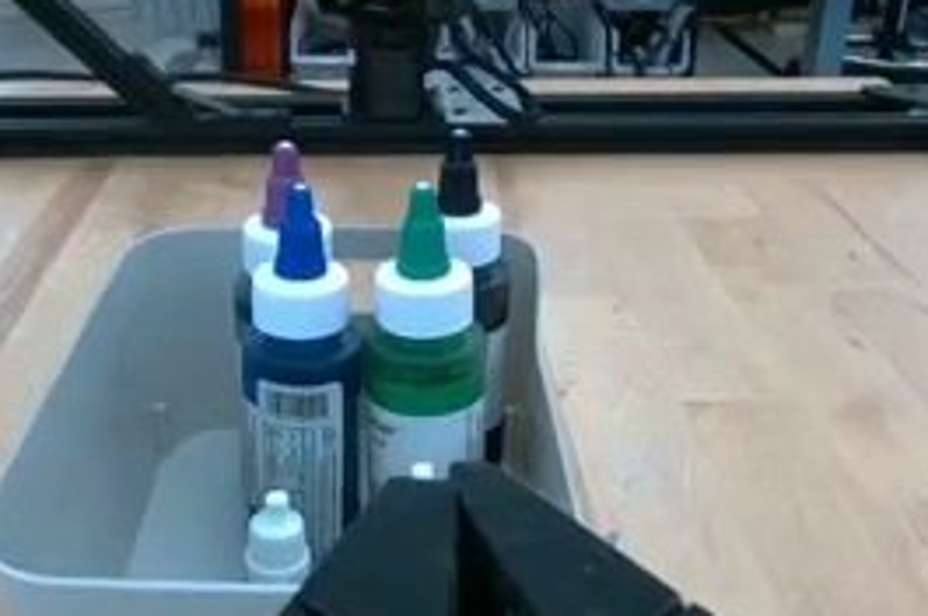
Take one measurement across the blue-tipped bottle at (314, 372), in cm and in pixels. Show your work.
Physical size ≈ 3.4 cm
Edge pixels: (243, 372), (362, 372)
Size in the image = 362 - 243 = 119 px
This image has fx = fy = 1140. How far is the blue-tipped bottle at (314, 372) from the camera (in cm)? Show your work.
Depth = focal length · physical size / size in the image = 1140 · 3.4 / 119 = 32.6 cm
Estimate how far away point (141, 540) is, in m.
0.363
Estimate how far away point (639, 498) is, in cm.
38.5
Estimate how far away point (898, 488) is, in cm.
38.7
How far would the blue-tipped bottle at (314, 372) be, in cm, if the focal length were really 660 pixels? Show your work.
Depth = focal length · physical size / size in the image = 660 · 3.4 / 119 = 18.9 cm
